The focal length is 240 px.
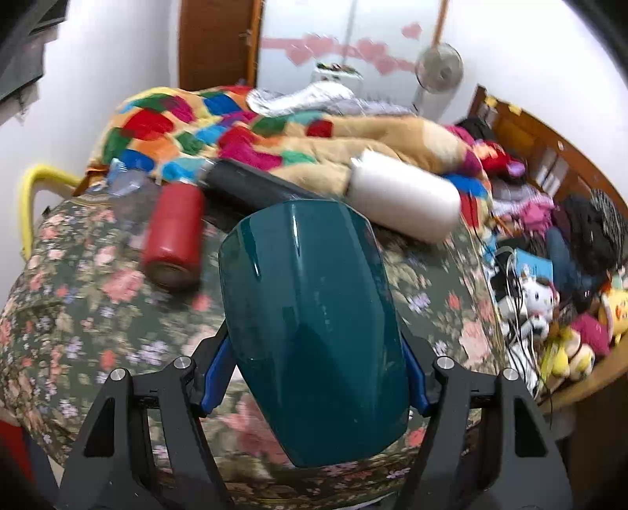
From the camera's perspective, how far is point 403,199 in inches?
9.98

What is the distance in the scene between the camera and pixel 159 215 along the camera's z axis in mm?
203

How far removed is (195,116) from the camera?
68.5 cm

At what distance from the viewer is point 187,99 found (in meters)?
0.672

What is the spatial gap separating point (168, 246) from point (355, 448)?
201 millimetres

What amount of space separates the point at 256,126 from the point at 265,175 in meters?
0.539

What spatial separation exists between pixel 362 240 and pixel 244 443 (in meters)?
0.180

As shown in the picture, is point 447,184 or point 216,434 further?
point 447,184

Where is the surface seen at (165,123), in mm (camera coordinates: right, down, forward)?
(-446, -387, 543)

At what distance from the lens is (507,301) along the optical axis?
430mm

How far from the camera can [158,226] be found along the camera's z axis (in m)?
0.195

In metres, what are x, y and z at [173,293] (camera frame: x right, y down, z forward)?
(-0.144, 0.042, 0.215)

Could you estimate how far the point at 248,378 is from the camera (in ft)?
0.247

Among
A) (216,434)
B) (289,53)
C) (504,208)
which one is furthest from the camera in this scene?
(289,53)

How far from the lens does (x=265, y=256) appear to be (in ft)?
0.249

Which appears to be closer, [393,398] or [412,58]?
[393,398]

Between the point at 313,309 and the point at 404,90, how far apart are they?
2355mm

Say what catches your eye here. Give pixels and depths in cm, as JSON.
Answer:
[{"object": "faceted dark teal cup", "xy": [314, 325], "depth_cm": 6.8}, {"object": "red metal bottle", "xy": [174, 239], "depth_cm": 19.2}]
